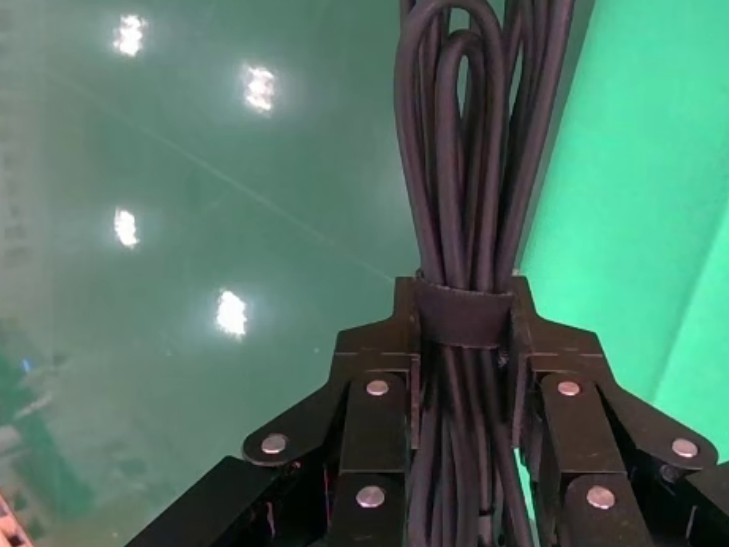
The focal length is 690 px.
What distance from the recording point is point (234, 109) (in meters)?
0.65

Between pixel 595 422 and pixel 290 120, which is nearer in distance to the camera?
pixel 595 422

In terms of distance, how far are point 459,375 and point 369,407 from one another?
3.7cm

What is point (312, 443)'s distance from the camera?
0.11 meters

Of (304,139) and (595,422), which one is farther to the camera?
(304,139)

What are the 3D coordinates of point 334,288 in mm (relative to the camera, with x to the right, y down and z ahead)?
(-25, 13, 609)

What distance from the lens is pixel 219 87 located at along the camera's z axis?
66.5 centimetres

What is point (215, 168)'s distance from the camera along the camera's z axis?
0.70 meters

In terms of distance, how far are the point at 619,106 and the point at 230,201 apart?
0.43 metres

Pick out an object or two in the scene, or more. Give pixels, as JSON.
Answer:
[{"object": "data cable", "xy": [478, 105]}]

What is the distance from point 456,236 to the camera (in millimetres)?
145

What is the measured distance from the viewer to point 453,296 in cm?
14.6

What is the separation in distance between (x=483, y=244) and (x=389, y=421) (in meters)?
0.05

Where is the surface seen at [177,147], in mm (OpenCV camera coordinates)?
(-193, -132, 743)

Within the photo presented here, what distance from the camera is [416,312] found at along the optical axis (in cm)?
15.1

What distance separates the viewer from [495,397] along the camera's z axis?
0.15m
